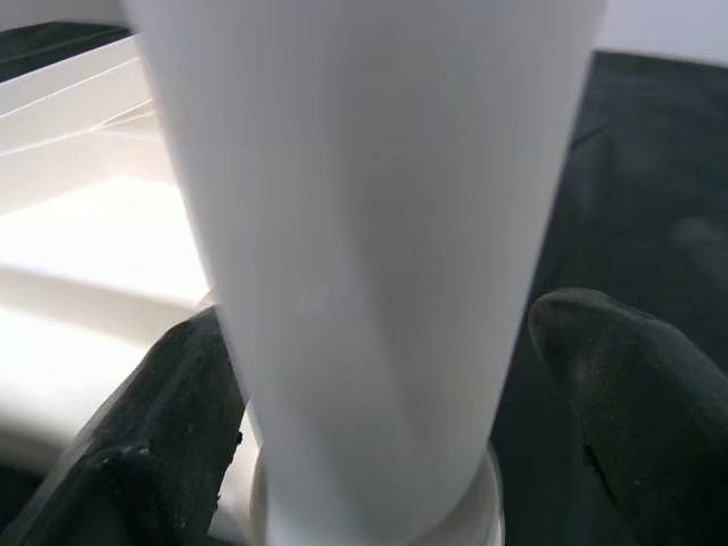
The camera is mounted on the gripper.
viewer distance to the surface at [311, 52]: 6.0 centimeters
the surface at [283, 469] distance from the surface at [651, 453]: 5.6 centimeters
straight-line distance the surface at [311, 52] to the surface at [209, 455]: 6.1 centimeters
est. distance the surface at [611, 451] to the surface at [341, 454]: 4.3 centimeters
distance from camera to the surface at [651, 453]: 6.5 centimeters
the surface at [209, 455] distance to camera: 7.2 centimeters
